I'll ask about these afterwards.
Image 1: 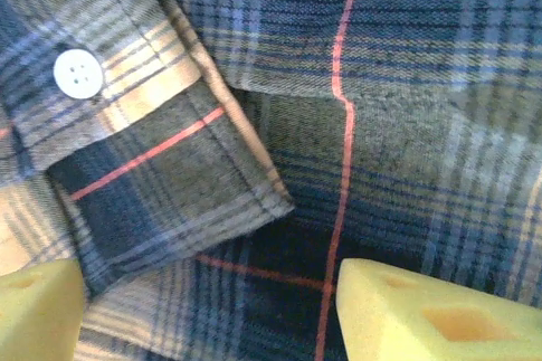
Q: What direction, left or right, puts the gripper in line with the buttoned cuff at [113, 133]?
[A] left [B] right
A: A
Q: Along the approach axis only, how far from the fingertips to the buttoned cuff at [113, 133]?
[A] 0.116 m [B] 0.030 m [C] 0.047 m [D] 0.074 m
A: B
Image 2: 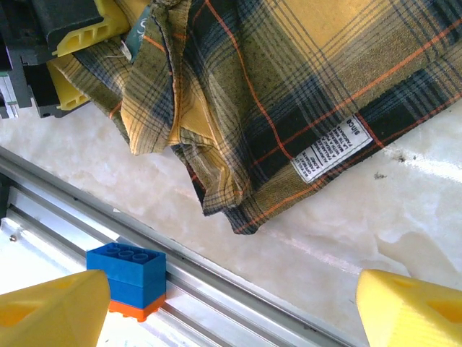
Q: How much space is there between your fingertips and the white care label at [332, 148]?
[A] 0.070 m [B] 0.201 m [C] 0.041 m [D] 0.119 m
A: D
